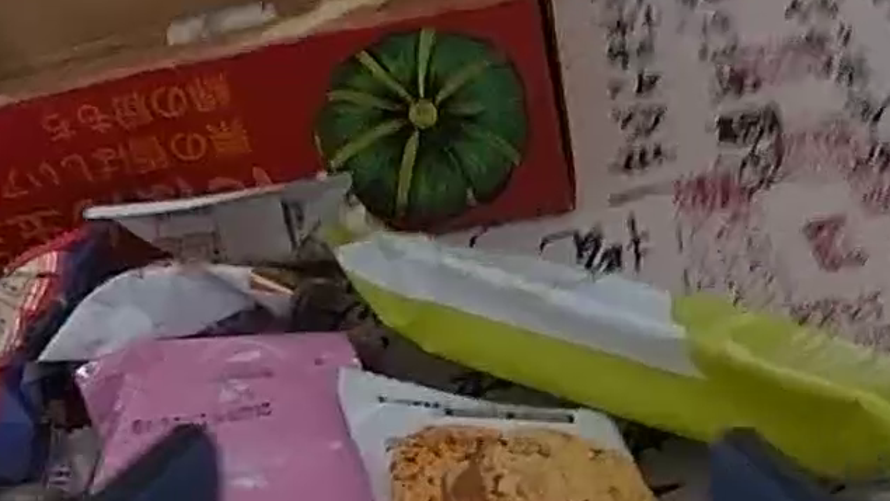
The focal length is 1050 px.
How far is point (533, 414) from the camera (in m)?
0.196
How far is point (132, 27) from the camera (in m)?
0.504
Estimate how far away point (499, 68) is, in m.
0.272
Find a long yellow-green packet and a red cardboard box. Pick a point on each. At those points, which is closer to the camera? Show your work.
Long yellow-green packet: pixel (687, 350), depth ≈ 18.5 cm
Red cardboard box: pixel (128, 169), depth ≈ 28.8 cm
Comparison: 18.5 < 28.8
Closer: long yellow-green packet
